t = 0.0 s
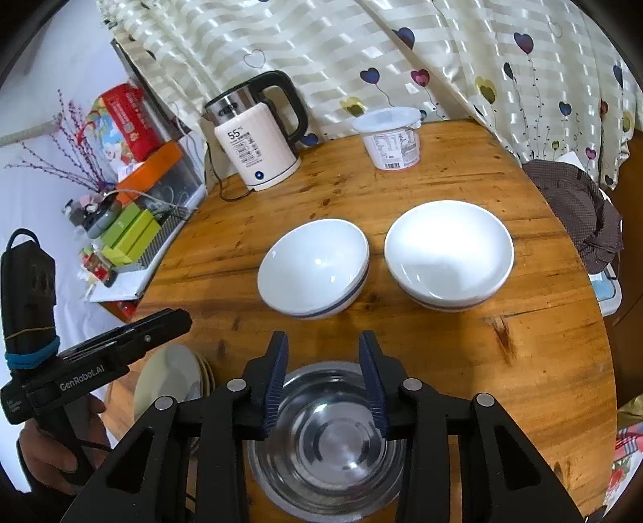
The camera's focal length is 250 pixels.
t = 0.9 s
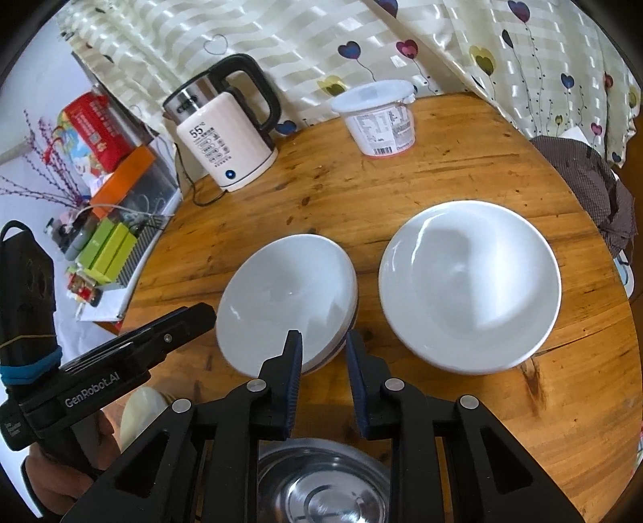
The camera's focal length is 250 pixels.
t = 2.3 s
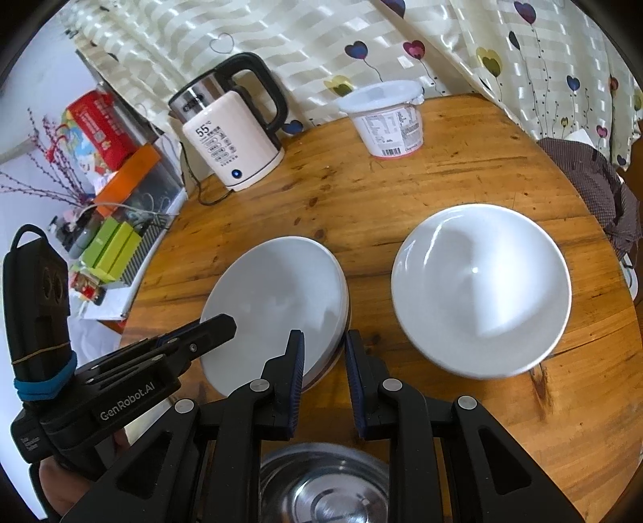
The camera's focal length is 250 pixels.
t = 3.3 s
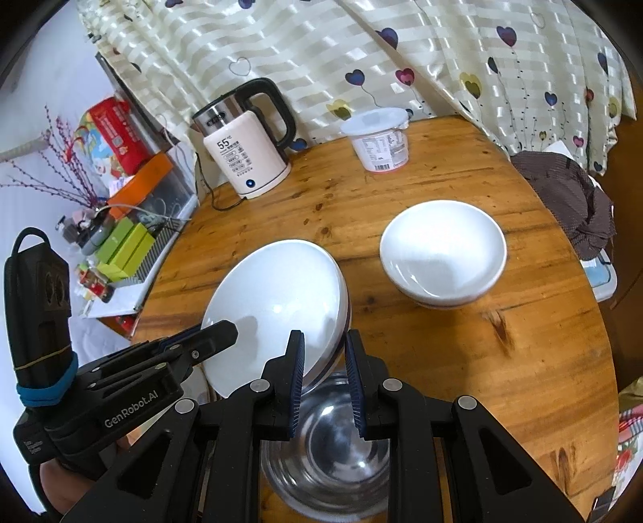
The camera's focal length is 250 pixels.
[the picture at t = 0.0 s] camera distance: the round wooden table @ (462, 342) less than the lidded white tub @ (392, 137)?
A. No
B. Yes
B. Yes
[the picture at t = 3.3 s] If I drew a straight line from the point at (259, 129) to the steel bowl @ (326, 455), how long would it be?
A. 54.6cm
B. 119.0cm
A. 54.6cm
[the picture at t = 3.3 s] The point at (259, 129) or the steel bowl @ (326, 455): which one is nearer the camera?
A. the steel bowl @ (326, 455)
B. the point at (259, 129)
A. the steel bowl @ (326, 455)
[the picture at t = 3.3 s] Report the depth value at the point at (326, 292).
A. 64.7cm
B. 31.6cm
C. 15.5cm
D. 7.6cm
C. 15.5cm
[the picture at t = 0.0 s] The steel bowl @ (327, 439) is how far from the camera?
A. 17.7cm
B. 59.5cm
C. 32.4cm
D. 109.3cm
A. 17.7cm
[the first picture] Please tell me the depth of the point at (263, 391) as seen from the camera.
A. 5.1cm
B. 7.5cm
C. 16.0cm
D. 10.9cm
B. 7.5cm
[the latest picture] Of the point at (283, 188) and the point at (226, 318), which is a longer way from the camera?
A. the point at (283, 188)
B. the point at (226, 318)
A. the point at (283, 188)
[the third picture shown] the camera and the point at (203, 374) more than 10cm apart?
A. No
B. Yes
B. Yes
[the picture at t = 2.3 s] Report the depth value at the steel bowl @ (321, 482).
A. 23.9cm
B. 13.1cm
B. 13.1cm
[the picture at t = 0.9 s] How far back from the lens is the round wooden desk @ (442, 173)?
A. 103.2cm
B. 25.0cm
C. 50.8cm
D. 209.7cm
B. 25.0cm
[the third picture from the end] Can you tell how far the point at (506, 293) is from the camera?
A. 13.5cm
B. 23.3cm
A. 13.5cm
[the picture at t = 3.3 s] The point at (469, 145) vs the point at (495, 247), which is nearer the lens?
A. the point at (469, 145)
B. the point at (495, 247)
B. the point at (495, 247)
